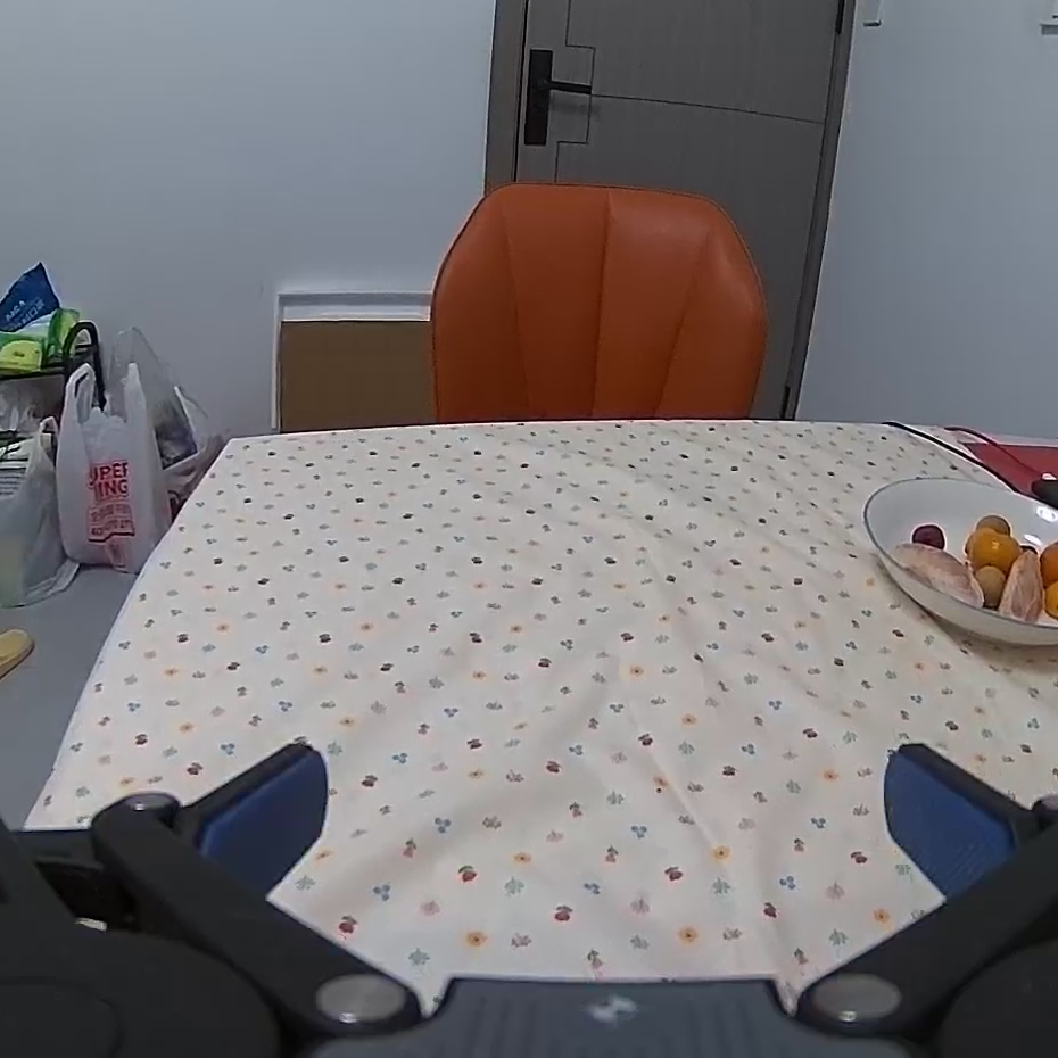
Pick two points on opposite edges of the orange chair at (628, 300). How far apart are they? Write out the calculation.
Real size ≈ 47.4 cm
Opposite edges: (430, 304), (764, 298)
Size in pixels = √((764 − 430)² + (304 − 298)²) = 334 px
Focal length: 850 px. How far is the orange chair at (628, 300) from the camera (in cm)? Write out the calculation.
Depth = focal length × real size ÷ size in pixels = 850 × 47.4 ÷ 334 = 120.6 cm
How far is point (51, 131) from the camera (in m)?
1.56
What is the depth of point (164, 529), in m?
1.79
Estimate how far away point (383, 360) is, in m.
1.95
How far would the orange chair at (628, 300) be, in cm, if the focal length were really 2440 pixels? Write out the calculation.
Depth = focal length × real size ÷ size in pixels = 2440 × 47.4 ÷ 334 = 346.3 cm
